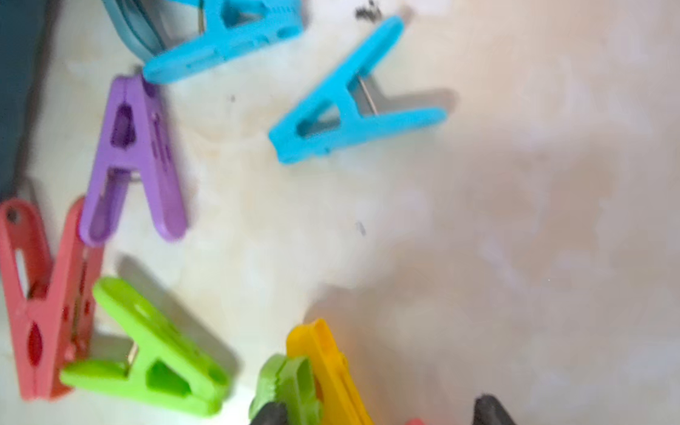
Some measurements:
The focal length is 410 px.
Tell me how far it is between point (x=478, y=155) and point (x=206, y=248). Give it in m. 0.086
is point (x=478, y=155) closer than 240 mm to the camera yes
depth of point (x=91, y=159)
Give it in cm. 14.0
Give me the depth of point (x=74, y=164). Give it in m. 0.141
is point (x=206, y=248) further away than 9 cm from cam yes
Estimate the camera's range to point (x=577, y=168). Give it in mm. 107
